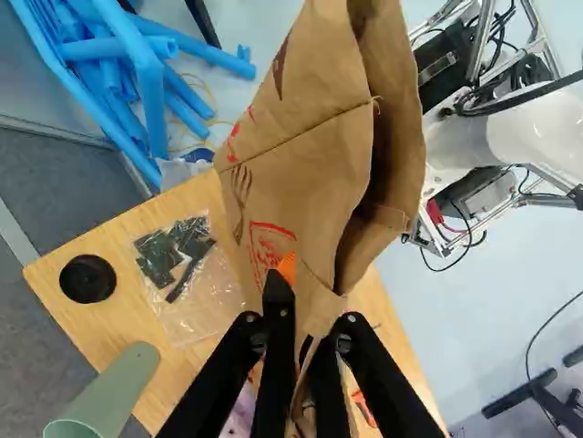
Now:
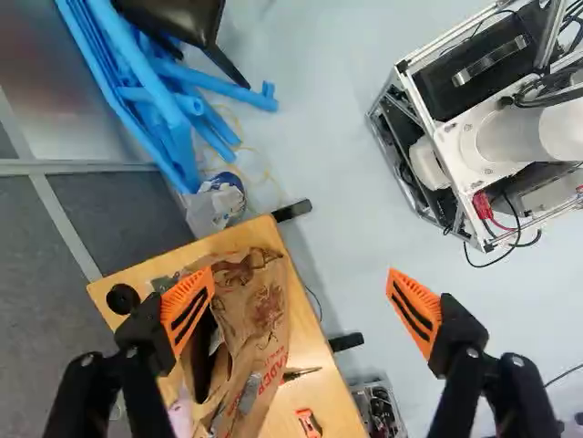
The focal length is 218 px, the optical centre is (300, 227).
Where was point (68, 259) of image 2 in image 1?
out of view
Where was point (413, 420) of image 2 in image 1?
hidden
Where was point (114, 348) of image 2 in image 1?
[72, 365]
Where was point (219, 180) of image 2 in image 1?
[194, 156]
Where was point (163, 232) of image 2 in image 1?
hidden
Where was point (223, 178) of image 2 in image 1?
[198, 154]
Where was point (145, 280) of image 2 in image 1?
[123, 242]
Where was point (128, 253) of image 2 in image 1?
hidden
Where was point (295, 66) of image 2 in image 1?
[271, 31]
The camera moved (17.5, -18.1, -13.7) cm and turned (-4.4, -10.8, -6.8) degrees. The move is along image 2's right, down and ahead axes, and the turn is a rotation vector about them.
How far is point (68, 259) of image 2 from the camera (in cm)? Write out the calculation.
In image 1: out of view, so can't triangulate
Estimated depth ≈ 63.1 cm
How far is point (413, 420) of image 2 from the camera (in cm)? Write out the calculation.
In image 1: hidden, so can't triangulate
Estimated depth ≈ 143.1 cm
